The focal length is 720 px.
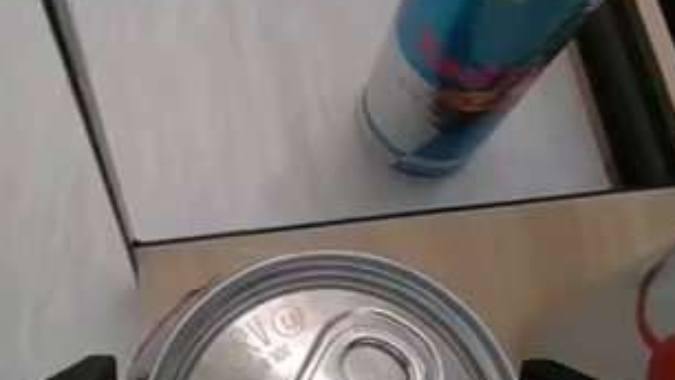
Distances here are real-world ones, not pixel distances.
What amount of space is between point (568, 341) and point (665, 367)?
0.047 m

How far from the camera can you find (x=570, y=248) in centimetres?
25.7

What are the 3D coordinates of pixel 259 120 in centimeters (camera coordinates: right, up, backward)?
(-3.5, 3.0, -31.4)

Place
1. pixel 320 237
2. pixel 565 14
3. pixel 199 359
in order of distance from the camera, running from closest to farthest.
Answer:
pixel 199 359 < pixel 565 14 < pixel 320 237

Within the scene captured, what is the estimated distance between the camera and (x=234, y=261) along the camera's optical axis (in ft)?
0.761

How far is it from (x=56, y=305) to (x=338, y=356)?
19.8 cm

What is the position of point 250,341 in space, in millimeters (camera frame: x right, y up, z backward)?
(-12, -21, -99)

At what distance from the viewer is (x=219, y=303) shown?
3.93 inches

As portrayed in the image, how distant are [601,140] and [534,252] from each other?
4.19 inches

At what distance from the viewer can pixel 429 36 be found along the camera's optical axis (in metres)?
0.232

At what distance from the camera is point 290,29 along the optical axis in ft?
1.101

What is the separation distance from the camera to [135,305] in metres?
0.271

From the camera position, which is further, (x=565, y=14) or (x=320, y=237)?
(x=320, y=237)

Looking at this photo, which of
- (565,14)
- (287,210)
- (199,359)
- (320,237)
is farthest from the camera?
(287,210)

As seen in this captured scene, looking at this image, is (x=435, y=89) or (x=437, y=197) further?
(x=437, y=197)

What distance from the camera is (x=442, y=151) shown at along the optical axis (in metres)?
0.283

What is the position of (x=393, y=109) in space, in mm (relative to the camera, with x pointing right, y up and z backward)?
(20, 29, -273)

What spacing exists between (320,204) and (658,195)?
12.6 cm

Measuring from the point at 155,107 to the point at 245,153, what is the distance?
4.4 cm

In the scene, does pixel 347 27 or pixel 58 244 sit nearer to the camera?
pixel 58 244

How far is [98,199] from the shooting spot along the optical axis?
0.285m

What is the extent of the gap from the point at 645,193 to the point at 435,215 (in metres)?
0.080

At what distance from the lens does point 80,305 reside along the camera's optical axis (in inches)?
10.48
